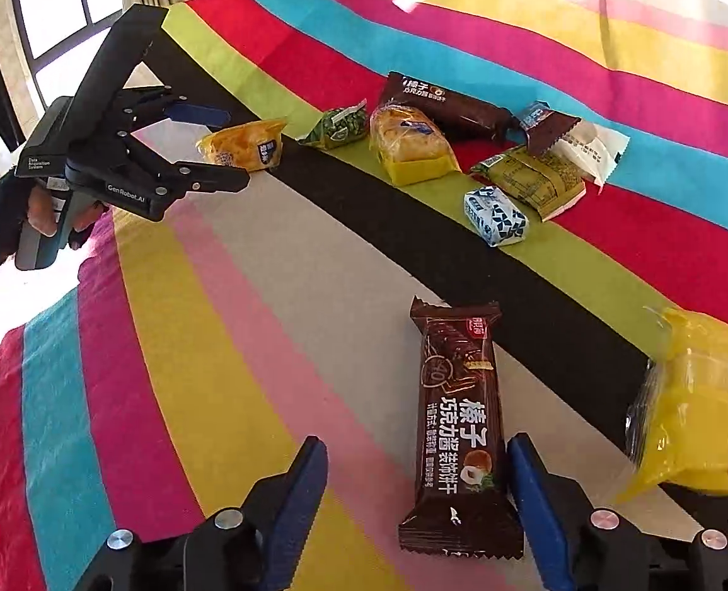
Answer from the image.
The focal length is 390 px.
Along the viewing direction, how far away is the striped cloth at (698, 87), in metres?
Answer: 0.164
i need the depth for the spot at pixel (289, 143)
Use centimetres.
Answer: 32.1
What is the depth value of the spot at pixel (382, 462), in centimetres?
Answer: 12.1
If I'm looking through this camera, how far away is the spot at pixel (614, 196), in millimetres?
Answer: 201
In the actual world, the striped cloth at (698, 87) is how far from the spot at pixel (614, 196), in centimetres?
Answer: 11.9
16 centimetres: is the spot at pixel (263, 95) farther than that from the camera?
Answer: Yes
